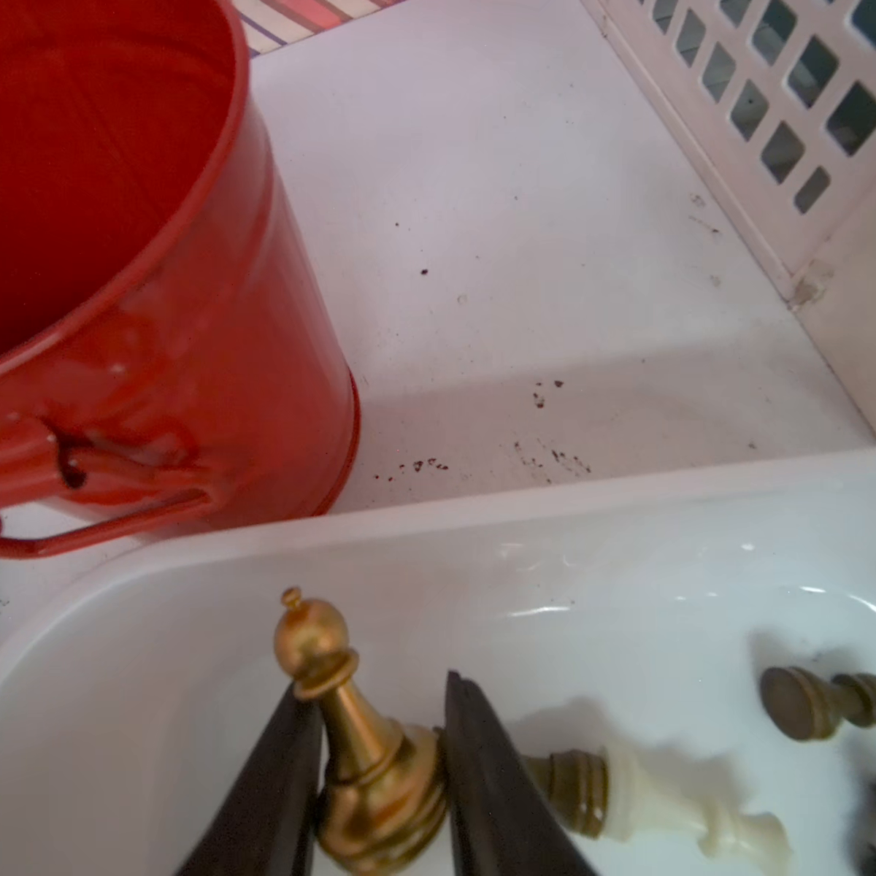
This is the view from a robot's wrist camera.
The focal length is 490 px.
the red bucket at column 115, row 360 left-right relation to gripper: left
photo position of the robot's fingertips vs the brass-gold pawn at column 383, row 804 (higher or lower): higher
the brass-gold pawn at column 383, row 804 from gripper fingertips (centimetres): 2
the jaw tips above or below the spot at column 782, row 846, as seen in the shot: above
